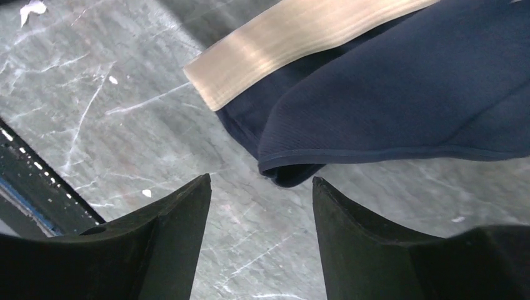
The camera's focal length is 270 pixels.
Measured left/right from the fingertips, the pale beige waistband @ <302, 27> sits 1.0 in to the right.
Compared with the jaws, the navy cloth @ <414, 93> is off to the right.
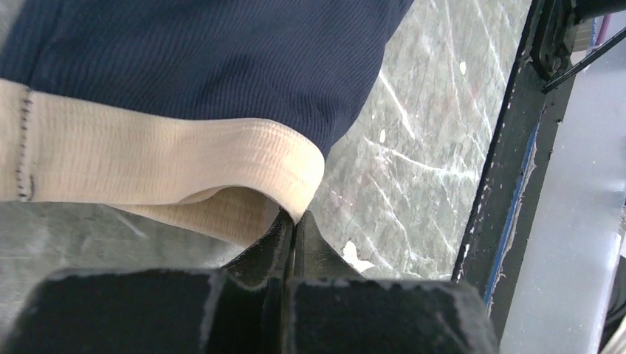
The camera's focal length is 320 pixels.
Measured left/right from the fingertips, the navy cloth @ <185, 59> sits 1.8 in to the left.
Compared with the jaws, the pale beige waistband @ <194, 173> is off to the left.
